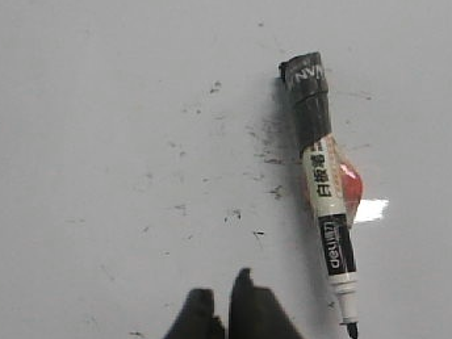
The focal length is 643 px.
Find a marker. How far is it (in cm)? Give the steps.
Pixel: (323, 198)
Endpoints: (298, 57), (357, 308)
Size in pixels = √((357 - 298)² + (308 - 57)²) = 258 px
Real size ≈ 12.3 cm
Depth = focal length × real size / size in pixels = 643 × 12.3 / 258 = 30.7 cm
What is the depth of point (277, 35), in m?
0.341
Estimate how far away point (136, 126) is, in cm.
34.2
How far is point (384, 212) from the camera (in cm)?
32.5
